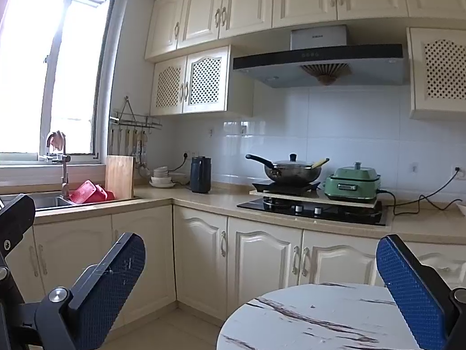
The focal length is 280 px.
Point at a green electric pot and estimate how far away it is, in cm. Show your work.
Location: (352, 183)
Opposite edges: (350, 200), (353, 166)
Size in pixels = √((353 − 350)² + (200 − 166)²) = 34 px
Actual size ≈ 14.9 cm
Depth = focal length × actual size / size in pixels = 280 × 14.9 / 34 = 122.7 cm
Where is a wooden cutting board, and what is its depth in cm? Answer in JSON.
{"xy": [118, 166], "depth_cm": 144.8}
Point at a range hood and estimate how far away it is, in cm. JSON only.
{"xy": [320, 58], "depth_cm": 121.7}
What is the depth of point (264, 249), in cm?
124.0
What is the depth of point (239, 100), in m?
1.764
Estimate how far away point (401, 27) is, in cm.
114.7
